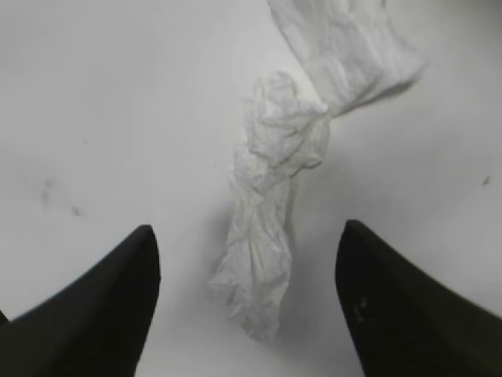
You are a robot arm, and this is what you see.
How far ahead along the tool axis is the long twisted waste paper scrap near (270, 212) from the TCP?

1.4 inches

